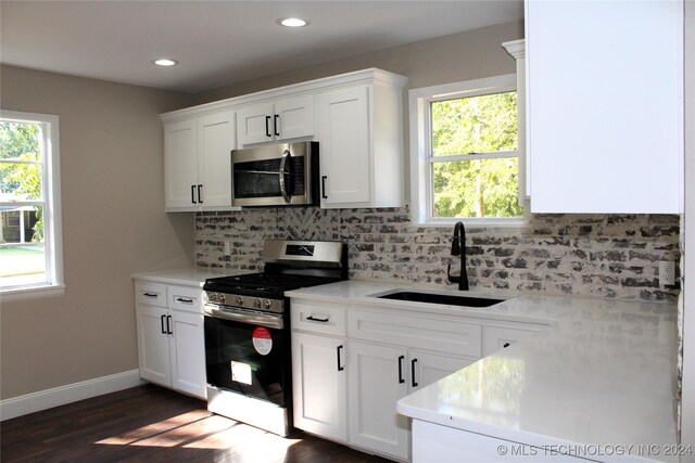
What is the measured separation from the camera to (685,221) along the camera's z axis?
994mm

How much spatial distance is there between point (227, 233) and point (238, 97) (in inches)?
46.4

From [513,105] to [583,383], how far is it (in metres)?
2.09

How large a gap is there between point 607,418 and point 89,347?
402cm

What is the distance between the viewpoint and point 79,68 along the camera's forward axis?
158 inches

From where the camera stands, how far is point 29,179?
13.4 feet

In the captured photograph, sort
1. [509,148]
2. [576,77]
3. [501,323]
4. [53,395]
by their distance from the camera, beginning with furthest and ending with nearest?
[53,395] > [509,148] > [501,323] > [576,77]

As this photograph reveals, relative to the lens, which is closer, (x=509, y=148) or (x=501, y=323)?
(x=501, y=323)

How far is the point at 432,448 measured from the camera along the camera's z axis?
135 cm

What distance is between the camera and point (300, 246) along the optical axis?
404 cm

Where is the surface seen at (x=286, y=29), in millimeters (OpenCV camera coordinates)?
(-345, -1135, 3205)

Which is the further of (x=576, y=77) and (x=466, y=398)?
(x=466, y=398)

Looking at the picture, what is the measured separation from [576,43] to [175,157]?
13.0 ft

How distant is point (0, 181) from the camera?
3.97m

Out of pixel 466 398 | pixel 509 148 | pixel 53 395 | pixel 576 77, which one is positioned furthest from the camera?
pixel 53 395

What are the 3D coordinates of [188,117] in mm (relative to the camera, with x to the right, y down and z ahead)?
(-1251, -896, 4484)

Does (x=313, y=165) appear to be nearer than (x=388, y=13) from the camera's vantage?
No

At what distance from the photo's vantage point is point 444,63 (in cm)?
338

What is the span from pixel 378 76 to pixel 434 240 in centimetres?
103

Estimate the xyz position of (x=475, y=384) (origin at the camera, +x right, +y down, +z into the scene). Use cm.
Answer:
(33, 40, 148)

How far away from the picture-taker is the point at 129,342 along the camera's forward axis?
458 cm

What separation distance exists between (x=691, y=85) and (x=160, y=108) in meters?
4.44

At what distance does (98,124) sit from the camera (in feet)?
14.4
